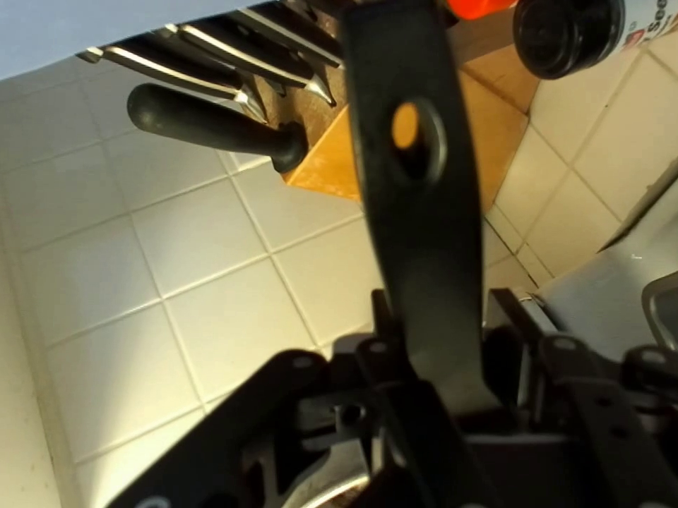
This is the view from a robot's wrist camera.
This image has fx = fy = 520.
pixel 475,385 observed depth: 5.2 in
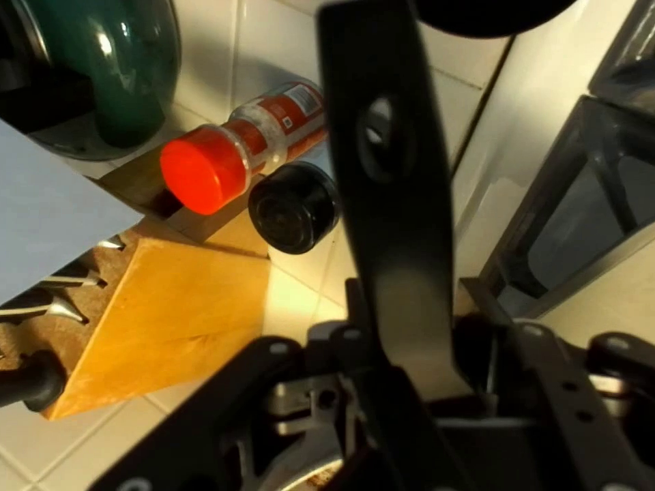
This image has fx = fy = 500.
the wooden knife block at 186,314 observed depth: 15.0 in
